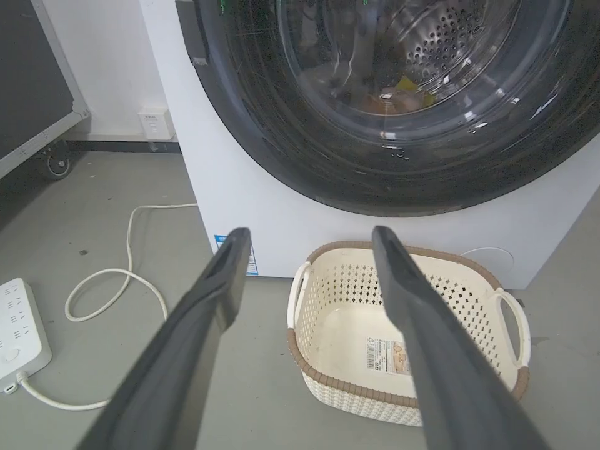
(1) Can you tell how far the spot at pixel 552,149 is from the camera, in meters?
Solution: 0.333
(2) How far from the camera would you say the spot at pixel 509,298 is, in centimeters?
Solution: 40.3
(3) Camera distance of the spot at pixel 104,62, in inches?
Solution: 36.9
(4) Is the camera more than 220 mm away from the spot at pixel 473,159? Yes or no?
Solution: yes
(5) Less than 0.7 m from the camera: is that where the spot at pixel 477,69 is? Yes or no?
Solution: yes
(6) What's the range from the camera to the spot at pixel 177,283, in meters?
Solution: 0.671
